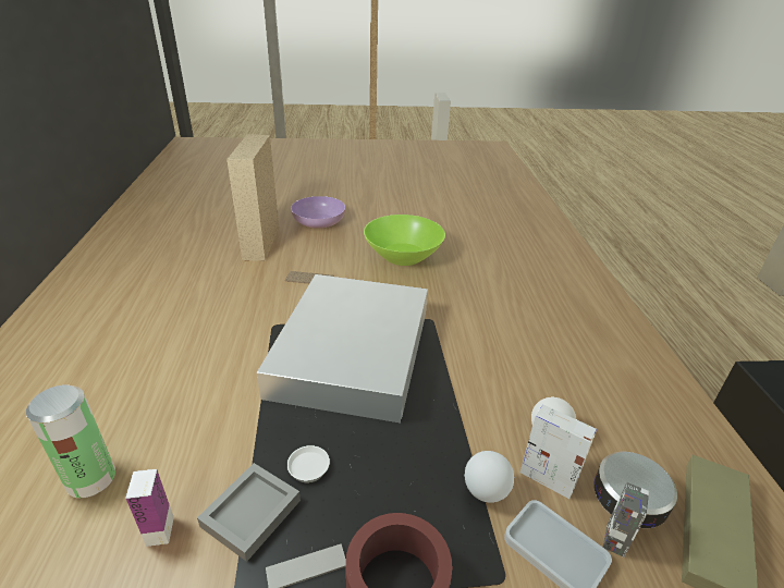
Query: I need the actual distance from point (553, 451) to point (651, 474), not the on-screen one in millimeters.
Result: Approx. 123 mm
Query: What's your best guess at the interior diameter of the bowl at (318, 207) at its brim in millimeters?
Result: Approx. 121 mm
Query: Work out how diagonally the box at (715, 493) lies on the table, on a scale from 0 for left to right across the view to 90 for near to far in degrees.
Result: Approx. 63 degrees
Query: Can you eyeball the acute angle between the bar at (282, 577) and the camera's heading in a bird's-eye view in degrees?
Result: Approx. 69 degrees
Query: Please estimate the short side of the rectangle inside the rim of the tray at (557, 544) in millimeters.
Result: Approx. 57 mm
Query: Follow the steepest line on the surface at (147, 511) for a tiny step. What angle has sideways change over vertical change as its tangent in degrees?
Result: Approx. 0 degrees
